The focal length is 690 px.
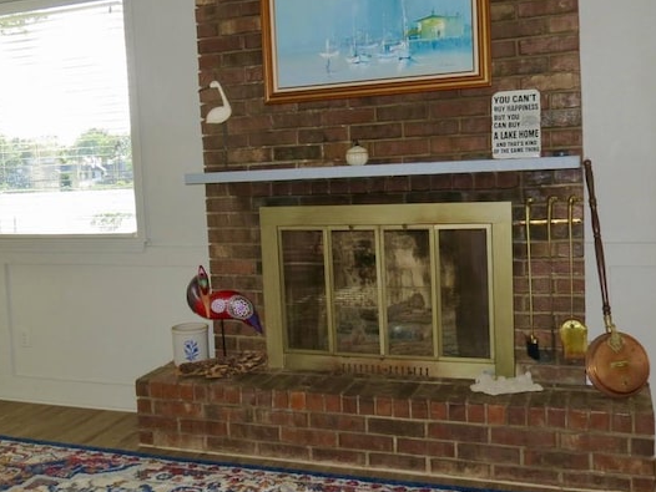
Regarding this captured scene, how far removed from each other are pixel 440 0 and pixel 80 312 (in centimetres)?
238

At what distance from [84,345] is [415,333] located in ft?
6.02

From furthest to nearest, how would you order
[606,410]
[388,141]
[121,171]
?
[121,171], [388,141], [606,410]

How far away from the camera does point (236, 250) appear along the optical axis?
10.6ft

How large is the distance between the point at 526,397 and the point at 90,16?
2724 mm

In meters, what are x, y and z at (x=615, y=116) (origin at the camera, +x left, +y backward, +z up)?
(-1.12, -2.64, 0.50)

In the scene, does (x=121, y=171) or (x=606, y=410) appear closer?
(x=606, y=410)

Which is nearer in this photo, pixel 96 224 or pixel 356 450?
pixel 356 450

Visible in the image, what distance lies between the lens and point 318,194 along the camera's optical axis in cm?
305

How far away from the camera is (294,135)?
307cm

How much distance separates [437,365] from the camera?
2.83 m

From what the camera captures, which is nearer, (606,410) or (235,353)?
(606,410)

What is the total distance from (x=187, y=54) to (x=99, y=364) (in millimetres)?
1655

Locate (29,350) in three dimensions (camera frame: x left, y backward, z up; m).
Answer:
(1.61, -3.83, -0.56)

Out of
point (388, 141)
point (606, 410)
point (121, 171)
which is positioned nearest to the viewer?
point (606, 410)

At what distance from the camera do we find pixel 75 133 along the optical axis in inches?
141

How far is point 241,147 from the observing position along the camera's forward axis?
3.18 metres

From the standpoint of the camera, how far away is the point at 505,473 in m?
2.54

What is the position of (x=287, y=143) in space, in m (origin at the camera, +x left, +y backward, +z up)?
(0.18, -3.09, 0.46)

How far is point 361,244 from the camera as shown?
2934 millimetres

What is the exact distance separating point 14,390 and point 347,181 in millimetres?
2271

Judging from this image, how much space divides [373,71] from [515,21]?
0.60m

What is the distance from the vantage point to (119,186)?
3.53 metres
